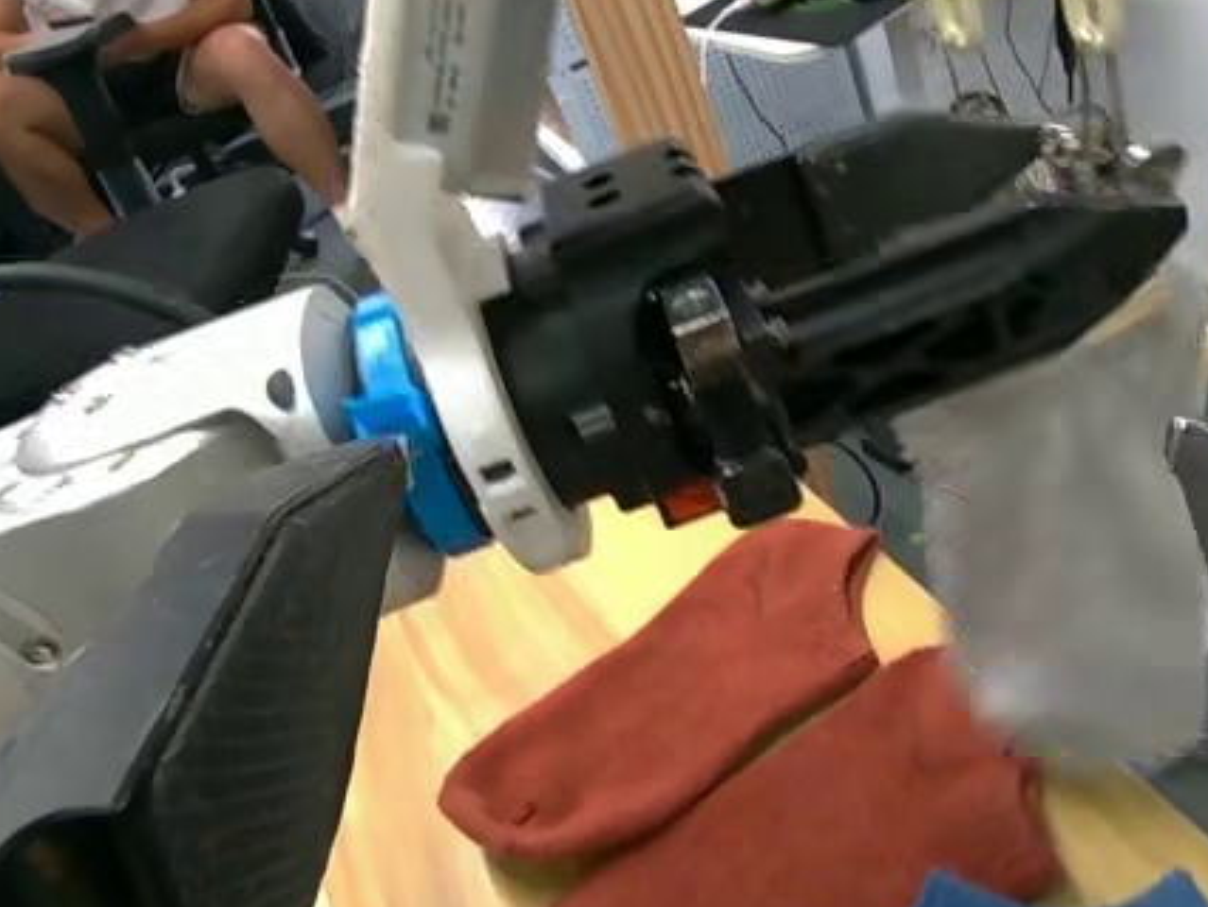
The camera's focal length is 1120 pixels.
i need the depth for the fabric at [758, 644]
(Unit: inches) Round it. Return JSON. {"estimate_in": 17}
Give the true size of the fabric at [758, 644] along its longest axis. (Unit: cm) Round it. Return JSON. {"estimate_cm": 19}
